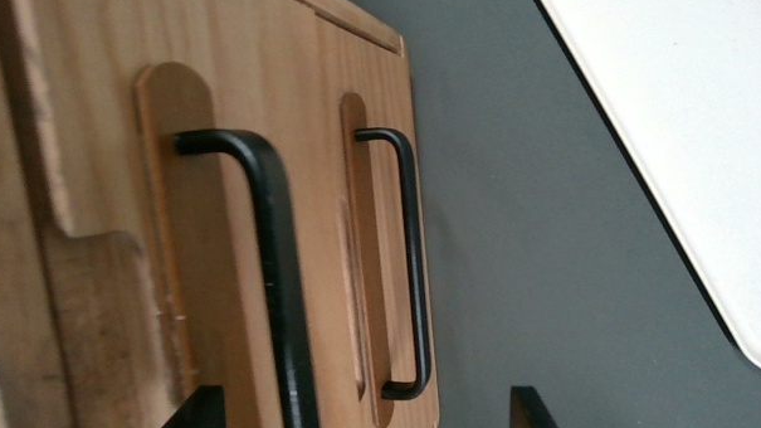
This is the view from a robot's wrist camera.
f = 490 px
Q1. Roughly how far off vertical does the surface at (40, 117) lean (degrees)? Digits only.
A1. 58

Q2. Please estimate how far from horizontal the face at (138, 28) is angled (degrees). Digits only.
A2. 87

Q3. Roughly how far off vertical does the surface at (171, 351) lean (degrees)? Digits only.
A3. 32

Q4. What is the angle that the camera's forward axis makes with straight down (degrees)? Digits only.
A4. 24

